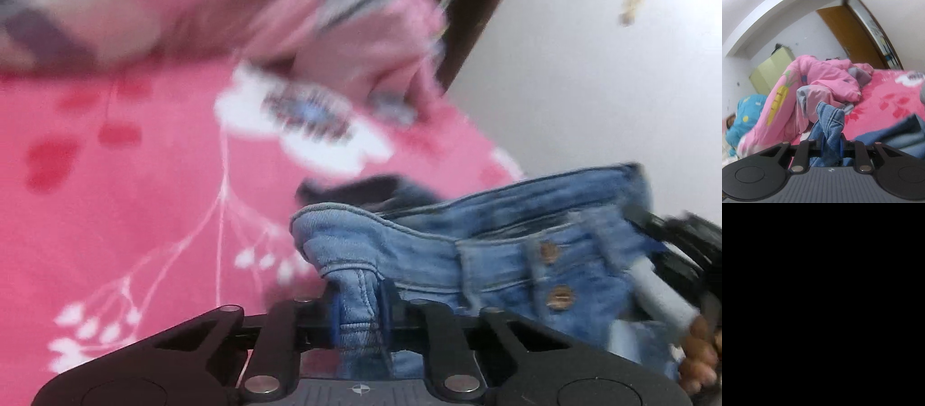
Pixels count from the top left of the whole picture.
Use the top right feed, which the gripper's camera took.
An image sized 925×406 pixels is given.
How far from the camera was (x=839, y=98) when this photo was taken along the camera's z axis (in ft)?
1.789

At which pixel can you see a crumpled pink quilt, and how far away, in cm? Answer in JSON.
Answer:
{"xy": [820, 81], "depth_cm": 61.4}

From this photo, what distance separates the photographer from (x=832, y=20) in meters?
1.884

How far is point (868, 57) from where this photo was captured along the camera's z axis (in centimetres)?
210.6

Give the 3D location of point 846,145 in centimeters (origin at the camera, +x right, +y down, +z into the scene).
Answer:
(1.9, 3.6, 9.1)

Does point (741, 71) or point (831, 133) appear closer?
point (831, 133)

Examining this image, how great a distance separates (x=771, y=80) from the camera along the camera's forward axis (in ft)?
6.960

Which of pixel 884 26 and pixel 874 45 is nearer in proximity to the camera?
pixel 884 26

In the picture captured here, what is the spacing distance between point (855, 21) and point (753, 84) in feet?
8.241

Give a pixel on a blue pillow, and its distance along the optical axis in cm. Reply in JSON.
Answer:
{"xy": [746, 112], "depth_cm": 89.8}

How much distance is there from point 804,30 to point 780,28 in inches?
22.13

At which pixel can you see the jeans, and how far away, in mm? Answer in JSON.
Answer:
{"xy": [831, 118], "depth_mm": 124}

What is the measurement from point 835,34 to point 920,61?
1510 mm

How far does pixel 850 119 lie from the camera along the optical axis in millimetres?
480

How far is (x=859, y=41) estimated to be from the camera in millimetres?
2035

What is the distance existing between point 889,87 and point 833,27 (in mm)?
1935

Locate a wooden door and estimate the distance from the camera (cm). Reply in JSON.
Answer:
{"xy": [856, 36], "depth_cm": 201.3}

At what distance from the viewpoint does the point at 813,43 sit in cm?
228.8

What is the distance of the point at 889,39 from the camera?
4.687 ft

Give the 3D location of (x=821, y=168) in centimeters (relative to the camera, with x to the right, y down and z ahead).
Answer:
(-0.2, 3.7, 5.8)
